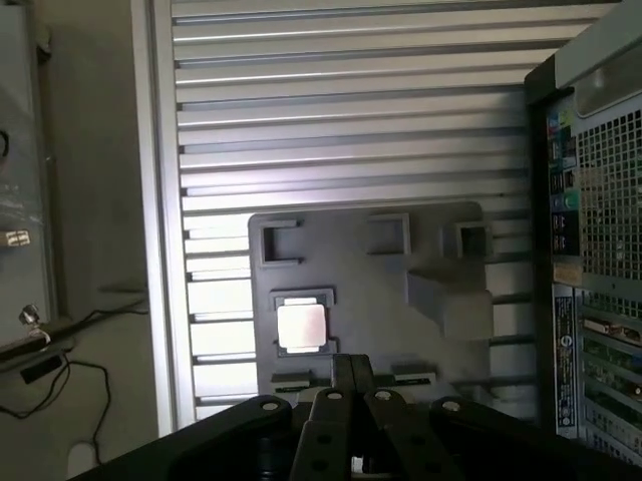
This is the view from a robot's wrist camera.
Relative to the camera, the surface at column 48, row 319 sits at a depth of 106.3 cm.
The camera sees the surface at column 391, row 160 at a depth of 36.7 cm.
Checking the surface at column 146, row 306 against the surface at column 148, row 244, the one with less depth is the surface at column 148, row 244.
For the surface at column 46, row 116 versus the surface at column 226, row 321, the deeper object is the surface at column 46, row 116.
